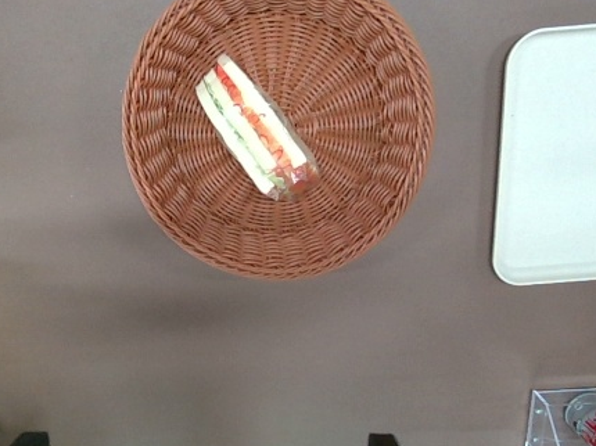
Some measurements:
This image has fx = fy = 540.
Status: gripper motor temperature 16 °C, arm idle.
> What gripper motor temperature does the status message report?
The reported gripper motor temperature is 16 °C.
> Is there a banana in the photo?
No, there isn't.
> Distance of the round reddish-brown wicker basket near (361, 110) from the lens? (Unit: centimetres)
55.2
> Give me the range from the camera to the point at (539, 28). (Unit: centimetres)
55.8
> Estimate depth: the point at (480, 254). (Unit: centimetres)
61.5
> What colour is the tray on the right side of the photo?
The tray is white.
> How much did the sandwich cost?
Can't tell from the photo.
